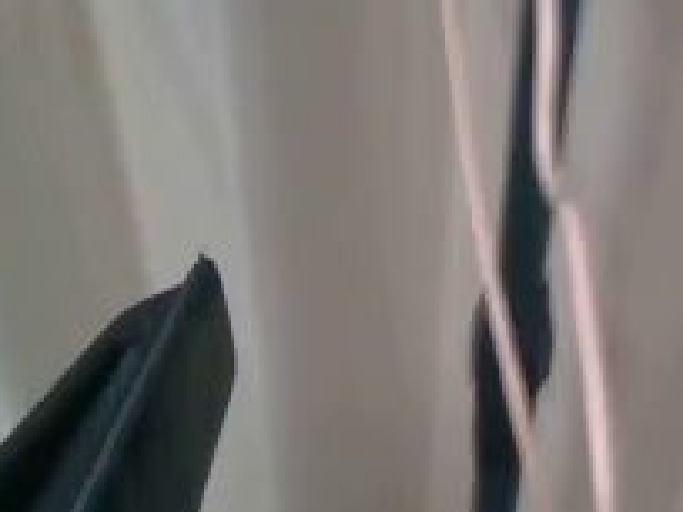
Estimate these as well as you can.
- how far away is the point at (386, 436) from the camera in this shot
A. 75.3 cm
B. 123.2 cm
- A.
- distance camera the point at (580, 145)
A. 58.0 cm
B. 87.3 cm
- A.
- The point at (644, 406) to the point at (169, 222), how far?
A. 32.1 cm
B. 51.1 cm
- A.
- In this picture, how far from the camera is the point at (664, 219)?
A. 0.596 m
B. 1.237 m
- A.
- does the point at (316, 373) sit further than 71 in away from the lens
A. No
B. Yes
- A.
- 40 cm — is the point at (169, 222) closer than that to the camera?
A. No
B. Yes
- A.
